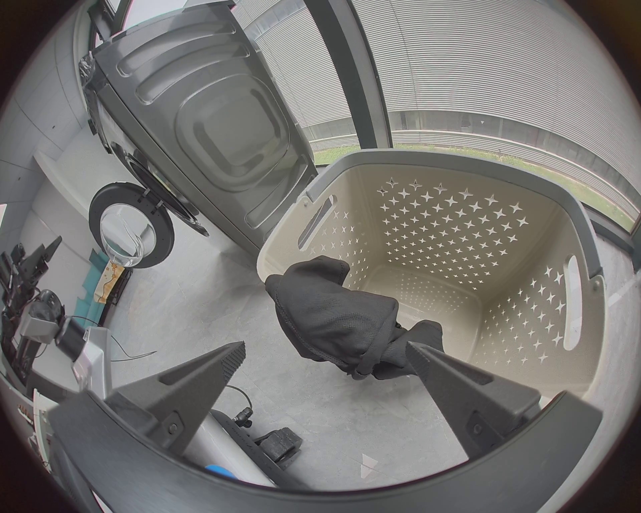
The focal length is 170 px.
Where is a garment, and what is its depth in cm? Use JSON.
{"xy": [332, 323], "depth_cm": 14.5}
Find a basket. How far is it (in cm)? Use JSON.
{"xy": [479, 246], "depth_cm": 25.4}
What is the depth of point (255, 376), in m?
0.470
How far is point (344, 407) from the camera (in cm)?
34.7
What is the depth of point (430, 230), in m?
0.311
